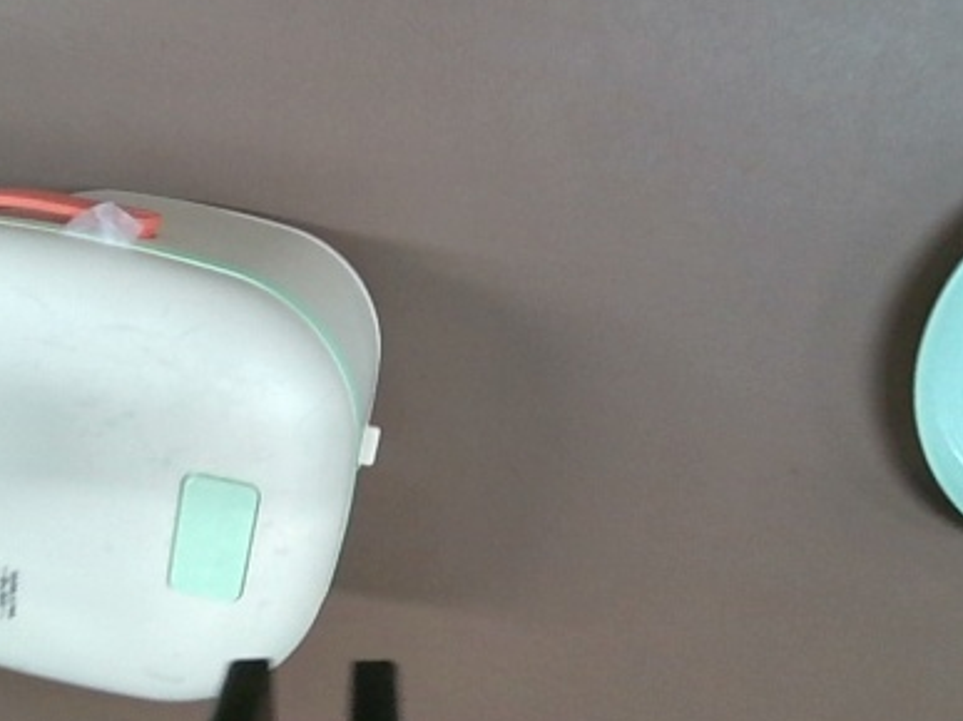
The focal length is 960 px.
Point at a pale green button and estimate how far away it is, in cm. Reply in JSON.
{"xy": [215, 520], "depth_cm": 31.6}
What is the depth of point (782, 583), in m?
0.49
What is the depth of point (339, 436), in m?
0.32
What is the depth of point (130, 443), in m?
0.31
